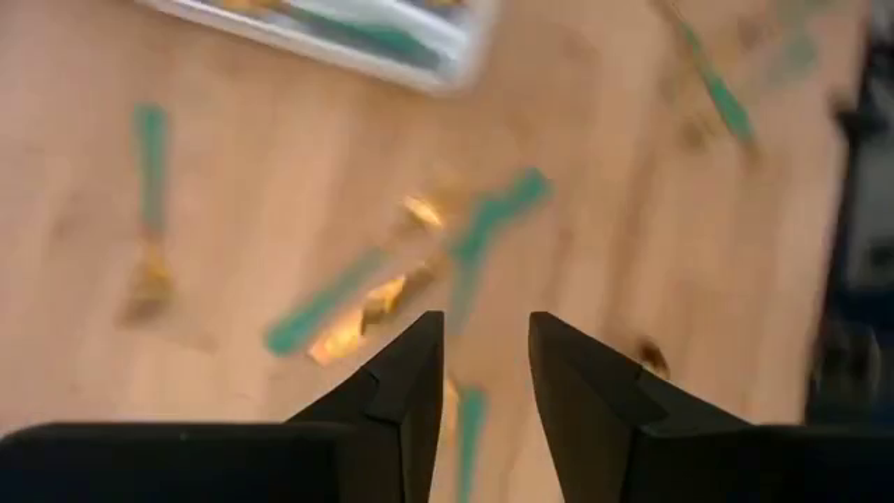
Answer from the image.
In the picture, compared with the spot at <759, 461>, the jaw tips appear higher.
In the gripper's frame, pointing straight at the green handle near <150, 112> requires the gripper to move up.
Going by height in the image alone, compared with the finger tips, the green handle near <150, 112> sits higher.
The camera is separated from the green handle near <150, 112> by 348 mm.
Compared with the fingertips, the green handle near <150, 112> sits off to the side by 244 mm left.
